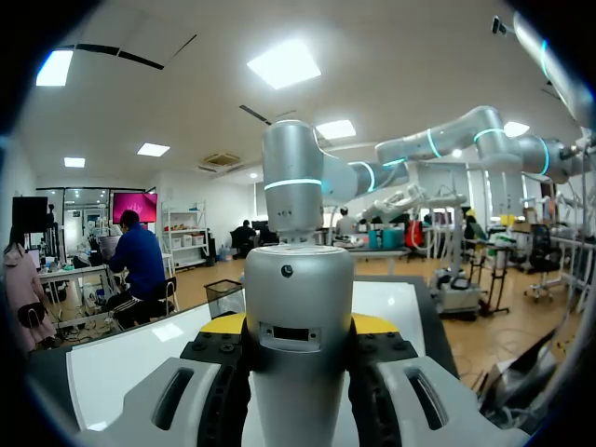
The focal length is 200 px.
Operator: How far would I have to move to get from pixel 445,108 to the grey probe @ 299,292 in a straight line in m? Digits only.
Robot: 3.46
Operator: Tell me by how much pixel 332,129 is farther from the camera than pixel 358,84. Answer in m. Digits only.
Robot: 1.27
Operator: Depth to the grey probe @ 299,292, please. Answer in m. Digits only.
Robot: 0.07
